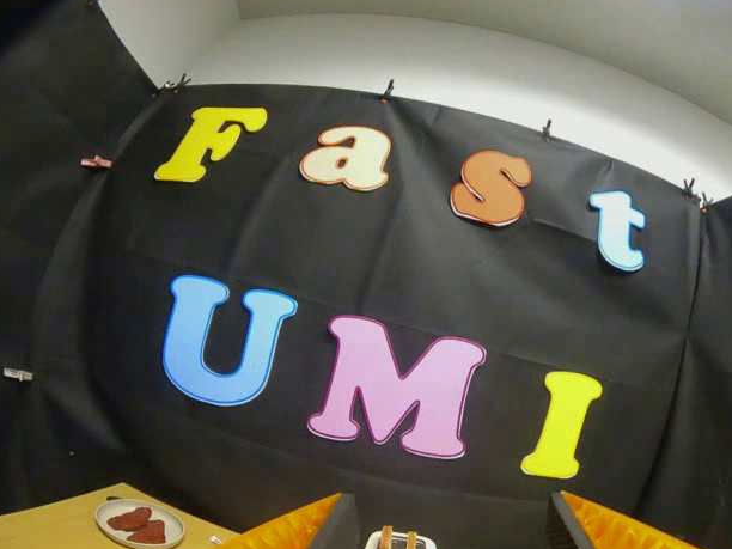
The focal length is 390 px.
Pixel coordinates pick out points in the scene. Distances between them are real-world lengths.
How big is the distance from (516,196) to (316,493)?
940 mm

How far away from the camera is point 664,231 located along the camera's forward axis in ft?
2.944

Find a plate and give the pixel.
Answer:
(140,524)

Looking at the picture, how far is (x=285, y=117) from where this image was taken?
108.9 centimetres

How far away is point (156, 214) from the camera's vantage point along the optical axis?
1.004 m

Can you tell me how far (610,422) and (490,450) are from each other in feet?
0.994

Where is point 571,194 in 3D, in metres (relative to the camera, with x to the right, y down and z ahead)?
(0.534, -0.272, 0.943)

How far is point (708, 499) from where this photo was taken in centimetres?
48.3

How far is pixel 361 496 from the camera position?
0.702 m

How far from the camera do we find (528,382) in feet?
2.494

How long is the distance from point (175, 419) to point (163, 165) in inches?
32.92

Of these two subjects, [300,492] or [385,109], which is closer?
[300,492]

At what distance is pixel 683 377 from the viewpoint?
0.732m

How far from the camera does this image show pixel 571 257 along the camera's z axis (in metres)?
0.866

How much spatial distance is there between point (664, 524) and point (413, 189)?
115.0 cm

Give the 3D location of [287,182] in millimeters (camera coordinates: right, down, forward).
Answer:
(-212, -277, 991)

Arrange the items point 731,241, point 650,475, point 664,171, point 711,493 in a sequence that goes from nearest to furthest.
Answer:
1. point 711,493
2. point 650,475
3. point 731,241
4. point 664,171

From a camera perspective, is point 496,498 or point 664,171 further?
point 664,171
